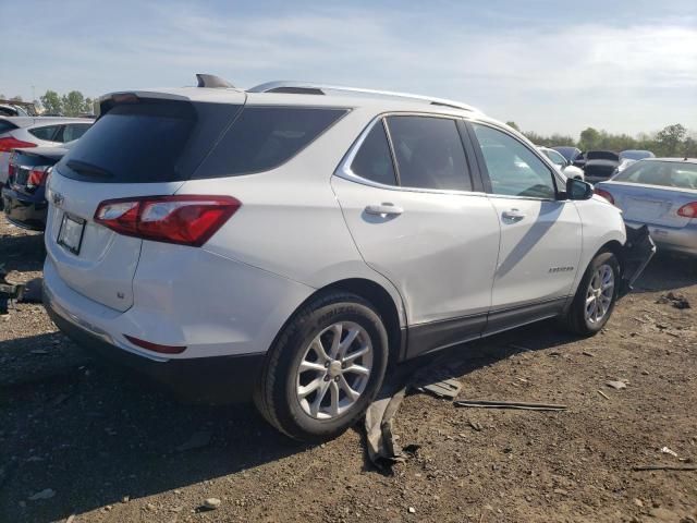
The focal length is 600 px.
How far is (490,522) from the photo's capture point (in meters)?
2.73

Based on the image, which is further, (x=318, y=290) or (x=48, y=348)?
(x=48, y=348)

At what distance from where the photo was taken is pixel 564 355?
4855 millimetres

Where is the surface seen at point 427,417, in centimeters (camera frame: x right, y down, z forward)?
(48, 95, 367)

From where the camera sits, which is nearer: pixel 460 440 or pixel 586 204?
pixel 460 440

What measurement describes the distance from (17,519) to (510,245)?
10.4ft

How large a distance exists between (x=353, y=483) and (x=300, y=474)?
279 mm

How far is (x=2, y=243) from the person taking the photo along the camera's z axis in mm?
7695

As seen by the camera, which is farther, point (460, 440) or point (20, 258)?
point (20, 258)

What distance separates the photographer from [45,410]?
138 inches

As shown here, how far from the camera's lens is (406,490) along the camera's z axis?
293 cm

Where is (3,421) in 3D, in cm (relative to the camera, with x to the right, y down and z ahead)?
(-192, 89, 336)

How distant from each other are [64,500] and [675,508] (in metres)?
2.87

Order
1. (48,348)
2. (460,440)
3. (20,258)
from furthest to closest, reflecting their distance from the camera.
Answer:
(20,258), (48,348), (460,440)

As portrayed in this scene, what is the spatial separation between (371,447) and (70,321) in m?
1.70

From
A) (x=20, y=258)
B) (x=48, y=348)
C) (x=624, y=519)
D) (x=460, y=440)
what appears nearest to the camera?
(x=624, y=519)

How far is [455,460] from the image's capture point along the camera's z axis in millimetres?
3219

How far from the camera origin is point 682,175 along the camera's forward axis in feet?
27.1

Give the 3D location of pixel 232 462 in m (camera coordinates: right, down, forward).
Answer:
(-0.60, 1.04, 3.13)

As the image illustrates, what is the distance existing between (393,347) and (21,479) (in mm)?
2023

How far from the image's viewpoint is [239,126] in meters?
2.92

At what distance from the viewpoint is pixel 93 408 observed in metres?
3.56

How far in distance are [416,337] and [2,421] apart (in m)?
2.39
